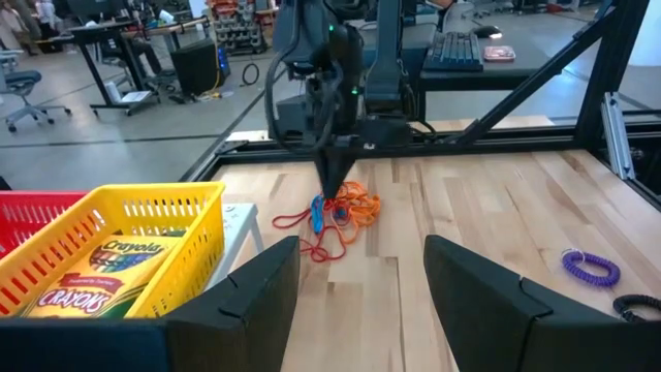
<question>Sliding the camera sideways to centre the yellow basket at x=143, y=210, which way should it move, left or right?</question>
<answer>left</answer>
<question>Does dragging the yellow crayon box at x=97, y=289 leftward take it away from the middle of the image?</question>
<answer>yes</answer>
